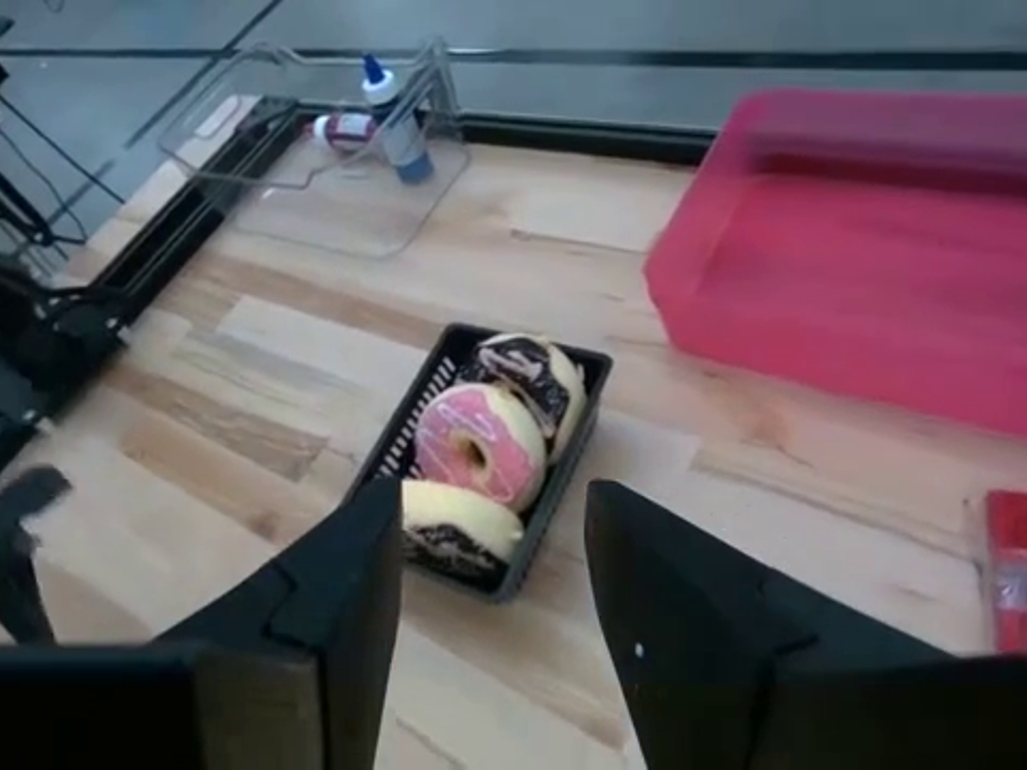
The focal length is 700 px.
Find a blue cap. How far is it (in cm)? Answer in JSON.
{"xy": [375, 73], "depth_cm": 57.8}
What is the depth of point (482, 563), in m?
0.35
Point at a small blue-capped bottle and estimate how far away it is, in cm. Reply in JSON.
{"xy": [399, 131], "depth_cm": 59.4}
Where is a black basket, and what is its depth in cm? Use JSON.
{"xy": [390, 463], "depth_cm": 42.1}
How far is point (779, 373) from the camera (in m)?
0.41
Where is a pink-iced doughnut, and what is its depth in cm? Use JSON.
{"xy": [480, 439], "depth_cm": 38.8}
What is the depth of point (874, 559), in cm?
34.3
